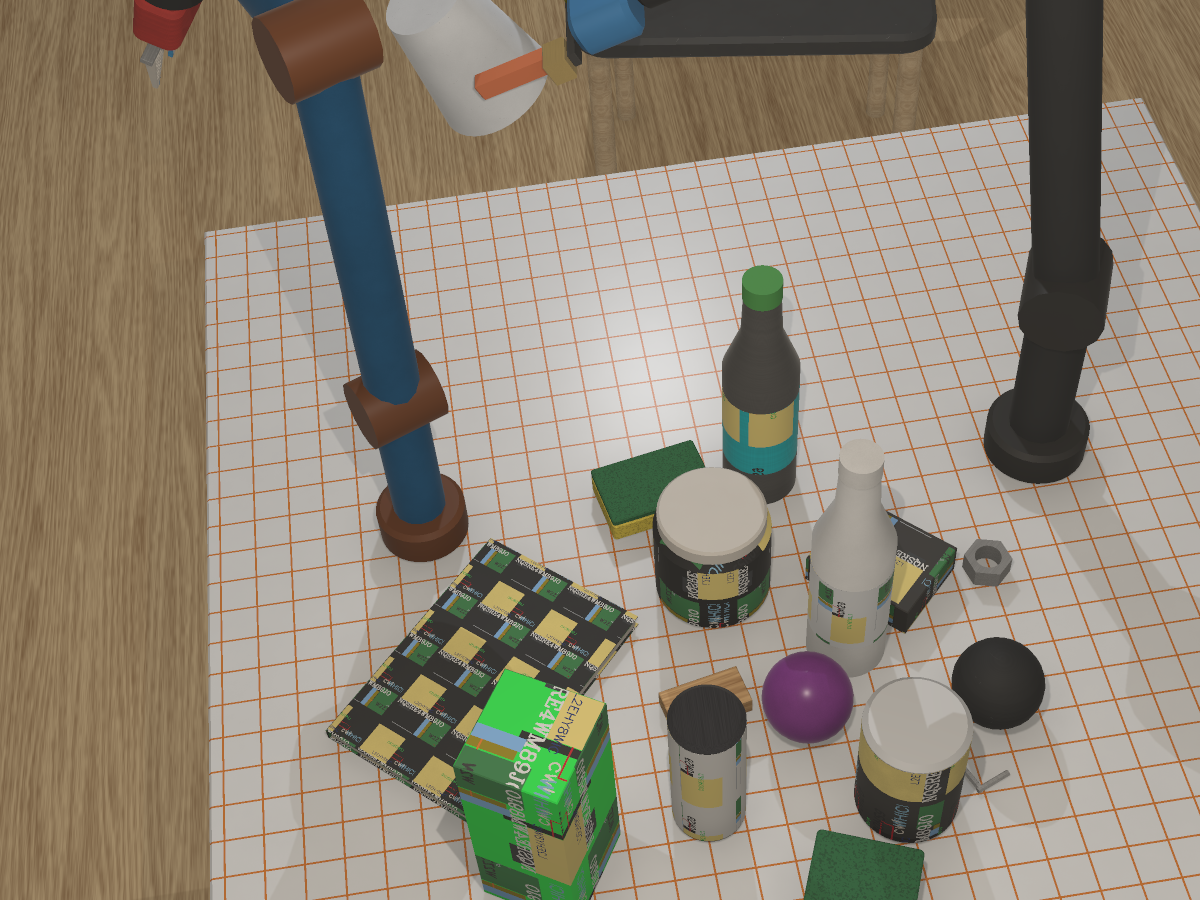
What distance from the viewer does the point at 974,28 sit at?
2.847 meters

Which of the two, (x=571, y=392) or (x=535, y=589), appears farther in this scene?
(x=571, y=392)

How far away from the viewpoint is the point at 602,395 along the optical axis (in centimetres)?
154.2

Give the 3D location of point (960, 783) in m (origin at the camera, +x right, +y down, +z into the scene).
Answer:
(0.247, 0.228, 1.227)

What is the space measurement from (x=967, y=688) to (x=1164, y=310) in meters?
0.466

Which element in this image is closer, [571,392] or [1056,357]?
[1056,357]

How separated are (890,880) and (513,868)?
0.836 feet

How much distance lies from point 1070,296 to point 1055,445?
0.181 metres

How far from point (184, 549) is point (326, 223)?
120.4cm

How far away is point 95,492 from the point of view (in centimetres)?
236.2

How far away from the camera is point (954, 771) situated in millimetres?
1196

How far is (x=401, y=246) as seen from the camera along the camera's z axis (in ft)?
5.481

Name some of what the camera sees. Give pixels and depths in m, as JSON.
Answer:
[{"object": "nut", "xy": [988, 552], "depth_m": 1.407}, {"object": "ball", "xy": [807, 697], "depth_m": 1.274}]

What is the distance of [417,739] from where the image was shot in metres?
1.329

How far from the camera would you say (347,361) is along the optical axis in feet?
5.198

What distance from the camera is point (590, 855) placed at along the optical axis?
121.6cm

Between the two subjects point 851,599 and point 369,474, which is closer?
point 851,599

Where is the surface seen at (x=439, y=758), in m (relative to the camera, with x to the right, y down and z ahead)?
(-0.118, 0.227, 1.318)
